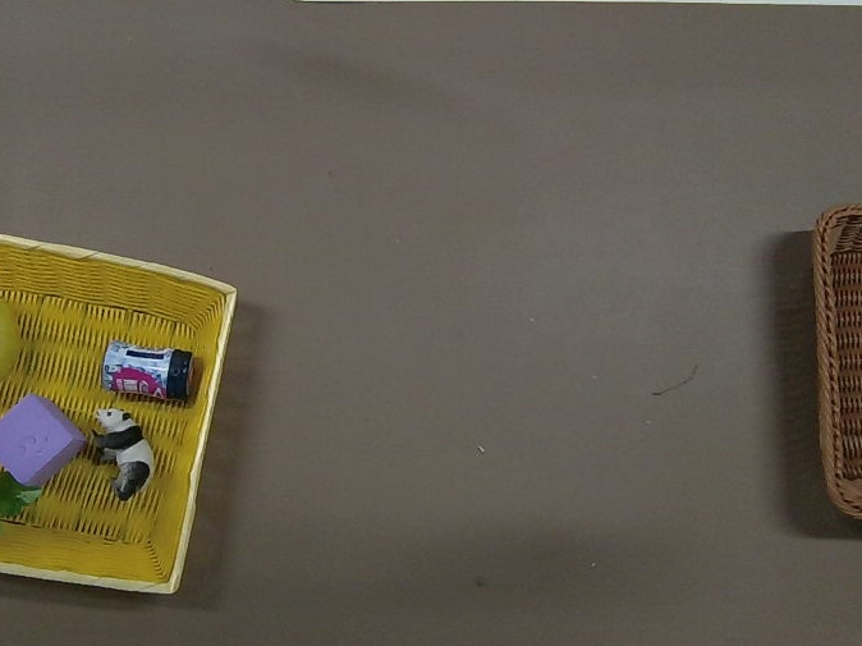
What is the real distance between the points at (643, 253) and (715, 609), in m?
0.356
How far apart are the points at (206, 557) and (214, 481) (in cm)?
7.2
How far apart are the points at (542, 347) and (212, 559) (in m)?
0.389
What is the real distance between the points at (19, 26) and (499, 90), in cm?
51.0
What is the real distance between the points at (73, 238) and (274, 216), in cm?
20.5
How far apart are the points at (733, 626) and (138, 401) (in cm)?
61.7
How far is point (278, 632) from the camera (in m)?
0.845
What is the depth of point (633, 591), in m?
0.852
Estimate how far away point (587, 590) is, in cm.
85.2
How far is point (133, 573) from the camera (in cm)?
79.2
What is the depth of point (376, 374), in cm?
87.8
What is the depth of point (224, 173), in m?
0.907
